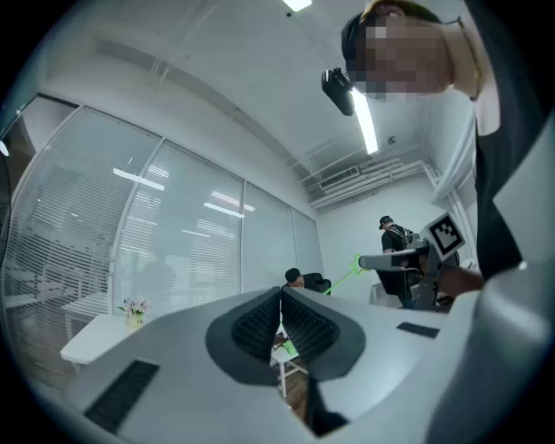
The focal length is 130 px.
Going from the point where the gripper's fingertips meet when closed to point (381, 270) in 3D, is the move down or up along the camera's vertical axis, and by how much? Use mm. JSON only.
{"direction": "down", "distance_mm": 32}

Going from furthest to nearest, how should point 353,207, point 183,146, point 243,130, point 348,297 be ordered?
point 353,207
point 348,297
point 243,130
point 183,146

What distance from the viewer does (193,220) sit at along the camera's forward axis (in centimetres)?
106.1

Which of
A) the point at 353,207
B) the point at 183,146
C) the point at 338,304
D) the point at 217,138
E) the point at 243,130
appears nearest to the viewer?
the point at 338,304

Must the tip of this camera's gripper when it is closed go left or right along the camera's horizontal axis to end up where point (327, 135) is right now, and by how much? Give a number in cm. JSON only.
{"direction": "right", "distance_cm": 93.1}

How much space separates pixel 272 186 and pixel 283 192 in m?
0.281

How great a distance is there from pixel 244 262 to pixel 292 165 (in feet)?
7.379

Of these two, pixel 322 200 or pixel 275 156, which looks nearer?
pixel 275 156

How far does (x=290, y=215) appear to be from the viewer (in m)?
2.380

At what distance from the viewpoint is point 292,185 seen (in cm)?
279.6

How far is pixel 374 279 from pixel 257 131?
144.96 inches

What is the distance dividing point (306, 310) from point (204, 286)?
120.0 cm

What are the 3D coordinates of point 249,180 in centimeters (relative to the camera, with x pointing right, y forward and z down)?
(-40.1, 174.2, -58.7)

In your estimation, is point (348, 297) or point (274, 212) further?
point (348, 297)

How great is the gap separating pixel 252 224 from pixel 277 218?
519mm

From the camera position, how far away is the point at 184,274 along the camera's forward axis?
870 mm

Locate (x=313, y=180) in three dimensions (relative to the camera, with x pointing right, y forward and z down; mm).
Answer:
(915, 3255, -1103)

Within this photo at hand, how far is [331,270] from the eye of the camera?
275.2cm

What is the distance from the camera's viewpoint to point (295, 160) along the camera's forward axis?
9.235 feet

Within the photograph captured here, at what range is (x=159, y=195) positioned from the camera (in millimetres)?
855

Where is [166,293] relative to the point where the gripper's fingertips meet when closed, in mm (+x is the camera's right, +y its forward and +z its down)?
(-827, 602, 462)

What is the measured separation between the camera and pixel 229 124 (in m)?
1.742

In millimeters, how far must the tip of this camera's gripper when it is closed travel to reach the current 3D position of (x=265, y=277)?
1525

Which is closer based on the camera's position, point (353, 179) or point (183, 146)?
point (183, 146)

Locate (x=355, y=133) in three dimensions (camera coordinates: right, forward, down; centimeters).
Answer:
(149.9, 205.1, -174.5)

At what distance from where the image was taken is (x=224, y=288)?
1.095m

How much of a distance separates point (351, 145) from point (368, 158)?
63.8cm
